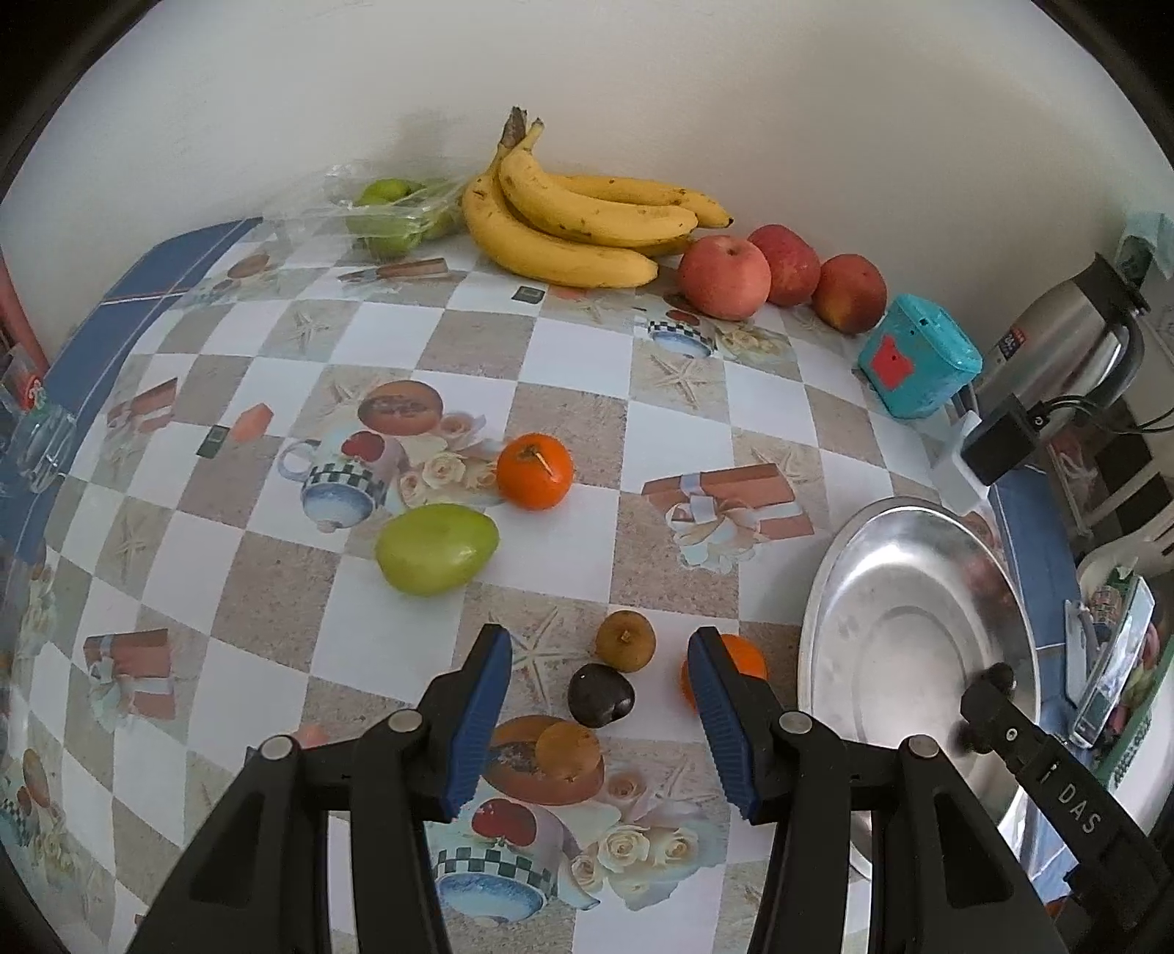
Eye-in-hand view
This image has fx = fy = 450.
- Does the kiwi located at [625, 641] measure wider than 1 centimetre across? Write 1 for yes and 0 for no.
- 1
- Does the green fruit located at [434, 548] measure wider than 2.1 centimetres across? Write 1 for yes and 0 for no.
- 1
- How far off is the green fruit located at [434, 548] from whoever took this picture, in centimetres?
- 17.4 centimetres or so.
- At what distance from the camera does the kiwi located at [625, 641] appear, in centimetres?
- That's 17.9 centimetres.
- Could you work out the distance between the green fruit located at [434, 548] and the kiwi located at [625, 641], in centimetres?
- I'd say 8.6 centimetres.
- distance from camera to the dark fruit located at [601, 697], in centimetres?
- Roughly 17.0 centimetres from the viewpoint.
